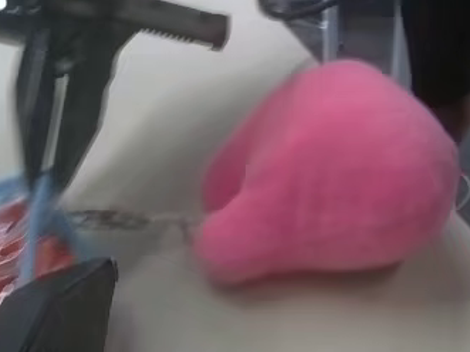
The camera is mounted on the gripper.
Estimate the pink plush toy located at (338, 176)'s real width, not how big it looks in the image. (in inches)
2.9 inches

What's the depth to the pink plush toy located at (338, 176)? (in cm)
17.7 centimetres

